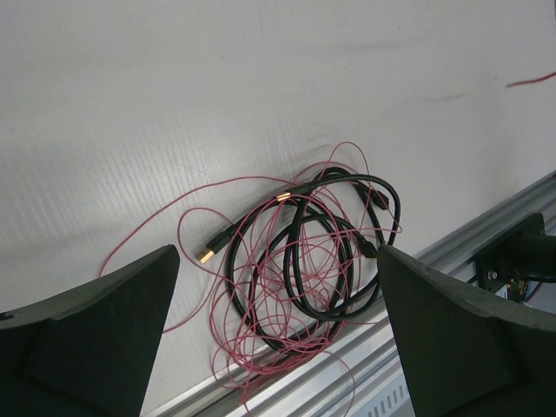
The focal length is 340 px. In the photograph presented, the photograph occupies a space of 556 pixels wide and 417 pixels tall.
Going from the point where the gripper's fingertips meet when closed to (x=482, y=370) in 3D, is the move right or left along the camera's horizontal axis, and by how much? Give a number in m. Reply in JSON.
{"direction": "right", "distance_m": 0.045}

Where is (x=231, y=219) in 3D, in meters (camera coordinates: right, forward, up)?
(-0.041, 0.287, -0.005)

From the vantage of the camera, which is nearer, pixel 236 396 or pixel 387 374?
pixel 236 396

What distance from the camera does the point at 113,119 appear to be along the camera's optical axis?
236 millimetres

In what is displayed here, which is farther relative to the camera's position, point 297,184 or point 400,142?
point 400,142

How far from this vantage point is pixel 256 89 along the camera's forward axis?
0.293 m

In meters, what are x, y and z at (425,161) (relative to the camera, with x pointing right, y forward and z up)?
(0.179, 0.418, 0.065)

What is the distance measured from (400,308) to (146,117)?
216 mm

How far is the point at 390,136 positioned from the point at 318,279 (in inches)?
7.11

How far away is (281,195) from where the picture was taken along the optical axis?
295 mm

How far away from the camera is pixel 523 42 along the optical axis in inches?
21.00

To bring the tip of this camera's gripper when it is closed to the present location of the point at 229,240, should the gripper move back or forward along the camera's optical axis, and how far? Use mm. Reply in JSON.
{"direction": "forward", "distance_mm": 125}

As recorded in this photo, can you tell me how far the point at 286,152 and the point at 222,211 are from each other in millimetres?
81

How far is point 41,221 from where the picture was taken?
0.714 feet

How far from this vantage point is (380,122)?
0.375 m

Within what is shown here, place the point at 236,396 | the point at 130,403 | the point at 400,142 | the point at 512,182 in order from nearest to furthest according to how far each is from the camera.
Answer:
the point at 130,403 → the point at 236,396 → the point at 400,142 → the point at 512,182

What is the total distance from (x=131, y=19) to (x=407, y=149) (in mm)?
308

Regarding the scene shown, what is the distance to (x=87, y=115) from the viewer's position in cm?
22.8

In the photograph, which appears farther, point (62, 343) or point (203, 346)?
point (203, 346)

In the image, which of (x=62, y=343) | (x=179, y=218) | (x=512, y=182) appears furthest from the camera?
(x=512, y=182)

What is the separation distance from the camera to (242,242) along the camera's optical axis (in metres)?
0.293

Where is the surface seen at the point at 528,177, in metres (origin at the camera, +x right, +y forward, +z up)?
(0.418, 0.566, 0.061)

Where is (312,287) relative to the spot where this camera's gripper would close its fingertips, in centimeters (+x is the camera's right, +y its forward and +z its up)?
(3.3, 18.4, -5.5)

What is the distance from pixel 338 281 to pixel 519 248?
0.333 meters

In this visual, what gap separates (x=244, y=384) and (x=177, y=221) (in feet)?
0.518

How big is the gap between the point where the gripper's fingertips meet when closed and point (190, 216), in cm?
13.8

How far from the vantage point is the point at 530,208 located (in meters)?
0.572
